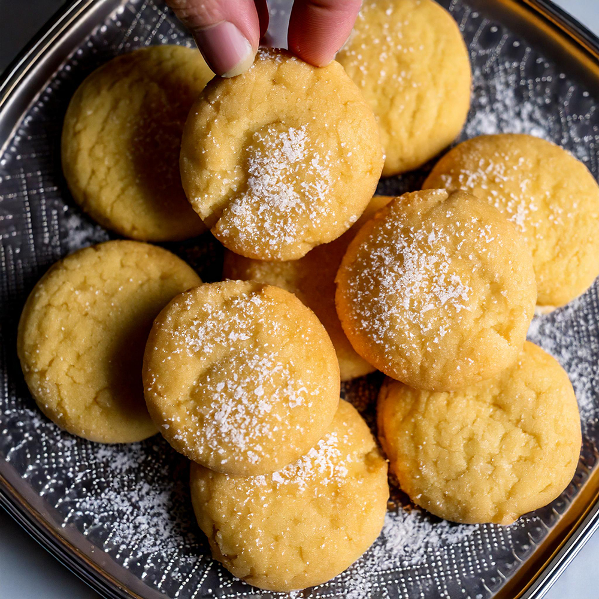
Find the true width of the golden brown cookie @ 280,157. Give it in centimetres. Just the number.

6.1

How far does the golden brown cookie @ 280,157 lie from the point of view of this shot? Give it in centimetres. Just the number.

23.9

